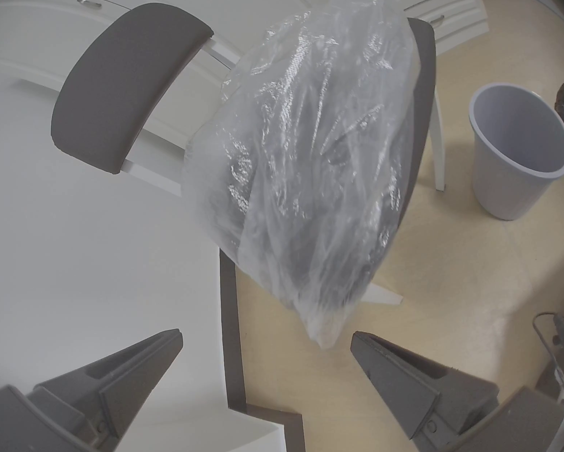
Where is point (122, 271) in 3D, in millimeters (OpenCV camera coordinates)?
(-554, 149, 506)

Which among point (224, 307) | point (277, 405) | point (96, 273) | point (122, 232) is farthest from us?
point (224, 307)

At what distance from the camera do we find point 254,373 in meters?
0.617

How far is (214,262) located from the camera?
85.1 centimetres

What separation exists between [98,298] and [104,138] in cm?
49.4

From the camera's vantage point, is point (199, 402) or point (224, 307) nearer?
point (199, 402)

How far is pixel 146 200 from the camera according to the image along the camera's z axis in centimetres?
70.7

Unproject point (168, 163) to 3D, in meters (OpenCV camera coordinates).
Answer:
(-0.515, -0.299, 0.756)

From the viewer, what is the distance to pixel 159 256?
0.650 metres

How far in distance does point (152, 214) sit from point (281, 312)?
67.9cm

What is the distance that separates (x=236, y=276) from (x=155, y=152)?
2.319 feet

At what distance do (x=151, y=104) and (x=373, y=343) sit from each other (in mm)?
457

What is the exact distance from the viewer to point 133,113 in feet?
0.842

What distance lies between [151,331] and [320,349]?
567mm

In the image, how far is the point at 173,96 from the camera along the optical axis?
558 millimetres

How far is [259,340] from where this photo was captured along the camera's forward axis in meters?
0.665

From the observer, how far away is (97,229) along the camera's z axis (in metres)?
0.487

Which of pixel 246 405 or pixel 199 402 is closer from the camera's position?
pixel 199 402

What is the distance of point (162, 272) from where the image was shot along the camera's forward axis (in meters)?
0.628

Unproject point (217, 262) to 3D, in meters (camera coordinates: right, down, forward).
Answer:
(-0.310, 0.173, 0.862)

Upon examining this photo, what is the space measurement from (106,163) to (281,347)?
2.397 ft

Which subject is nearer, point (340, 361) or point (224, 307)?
point (340, 361)

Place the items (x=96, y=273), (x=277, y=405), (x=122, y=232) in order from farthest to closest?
(x=122, y=232) → (x=277, y=405) → (x=96, y=273)
